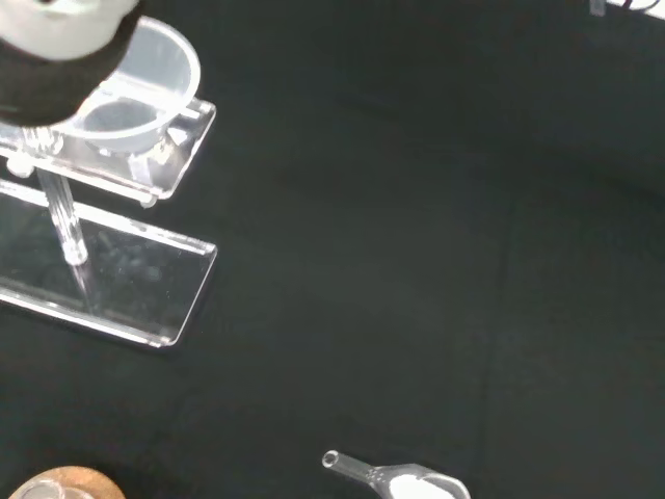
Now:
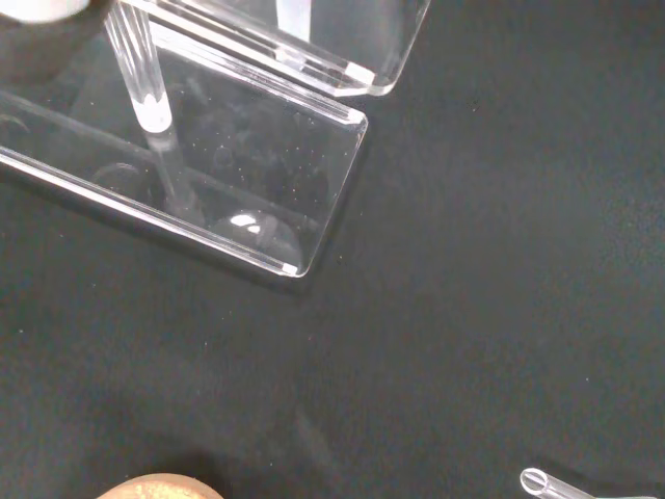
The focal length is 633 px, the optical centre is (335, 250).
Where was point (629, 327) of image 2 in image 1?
[393, 363]
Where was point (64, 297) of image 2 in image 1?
[11, 368]
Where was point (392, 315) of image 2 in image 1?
[234, 365]
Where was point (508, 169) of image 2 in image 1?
[309, 273]
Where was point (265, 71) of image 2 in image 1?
[149, 224]
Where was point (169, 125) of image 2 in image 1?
[86, 259]
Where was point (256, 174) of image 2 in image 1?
[142, 285]
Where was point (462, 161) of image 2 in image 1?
[280, 270]
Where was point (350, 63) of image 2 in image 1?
[153, 184]
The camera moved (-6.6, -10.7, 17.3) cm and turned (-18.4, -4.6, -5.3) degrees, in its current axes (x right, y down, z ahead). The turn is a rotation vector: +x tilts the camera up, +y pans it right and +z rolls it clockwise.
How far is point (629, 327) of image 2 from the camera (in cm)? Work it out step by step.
In image 1: (393, 363)
Lens distortion: small
Corrected for the turn = (393, 363) rotated by (18.4, 4.6, 5.3) degrees = (443, 166)
Parallax in x = 443 − 629 = -186 px
Pixels from centre = 443 − 335 = 108 px
Depth = (focal length × move right − pixels from centre × move ahead) / parallax = (633 × (-6.6) − 108 × 17.3) / (-186) = (-4177.8 − 1868.4) / (-186) = -6046.2 / (-186) = 32.5 cm
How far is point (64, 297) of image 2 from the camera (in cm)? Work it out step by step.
In image 1: (11, 368)
Lens distortion: small
Corrected for the turn = (11, 368) rotated by (18.4, 4.6, 5.3) degrees = (73, 135)
Parallax in y = 135 − 297 = -162 px
Pixels from centre = 135 − 250 = -115 px
Depth = (focal length × move down − pixels from centre × move ahead) / parallax = (633 × (-10.7) − (-115) × 17.3) / (-162) = (-6773.1 − (-1989.5)) / (-162) = -4783.6 / (-162) = 29.5 cm
